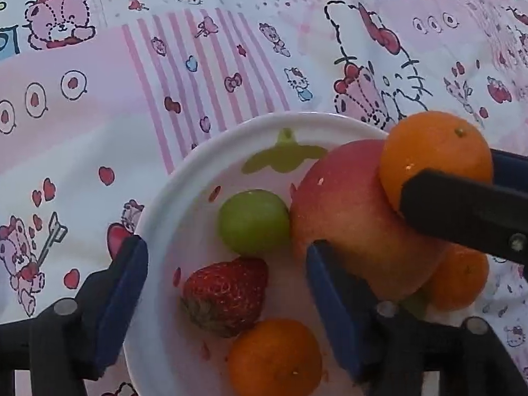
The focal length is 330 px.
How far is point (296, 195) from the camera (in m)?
0.147
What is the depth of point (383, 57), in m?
0.207
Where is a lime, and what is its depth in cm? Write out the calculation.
Location: (253, 221)
Opposite edges: (217, 223), (289, 223)
Apparent size = 289 - 217 = 72 px
Physical size ≈ 3.3 cm
Distance from the camera = focal length · physical size / apparent size = 330 · 3.3 / 72 = 15.1 cm
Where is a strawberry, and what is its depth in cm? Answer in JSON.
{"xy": [226, 294], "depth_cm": 12.2}
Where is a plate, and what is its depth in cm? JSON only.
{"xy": [165, 203], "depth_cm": 14.1}
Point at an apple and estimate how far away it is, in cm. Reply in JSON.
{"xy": [351, 213], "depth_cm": 11.4}
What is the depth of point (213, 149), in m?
0.153
